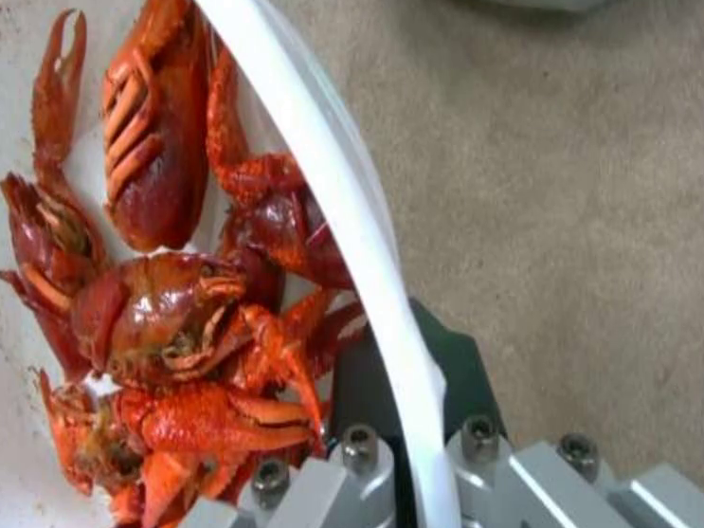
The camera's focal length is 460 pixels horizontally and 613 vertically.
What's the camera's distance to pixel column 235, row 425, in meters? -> 0.148 meters
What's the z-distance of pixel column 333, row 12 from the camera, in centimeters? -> 79.8 centimeters
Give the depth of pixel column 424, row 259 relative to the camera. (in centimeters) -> 76.2 centimeters
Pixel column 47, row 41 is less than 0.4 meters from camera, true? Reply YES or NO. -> YES
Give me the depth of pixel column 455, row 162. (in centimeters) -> 72.8 centimeters
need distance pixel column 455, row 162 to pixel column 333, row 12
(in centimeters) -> 28.8 centimeters
